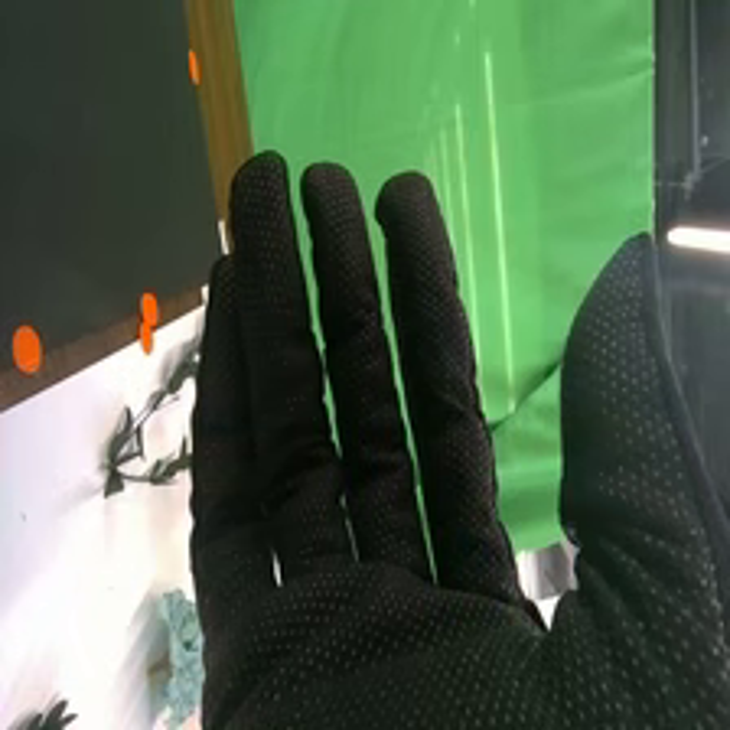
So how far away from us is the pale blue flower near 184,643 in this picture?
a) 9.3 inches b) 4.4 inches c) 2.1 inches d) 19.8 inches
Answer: a
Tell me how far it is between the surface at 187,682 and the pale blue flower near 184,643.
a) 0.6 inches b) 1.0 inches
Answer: a
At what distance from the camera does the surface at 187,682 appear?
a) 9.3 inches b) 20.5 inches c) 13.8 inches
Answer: a
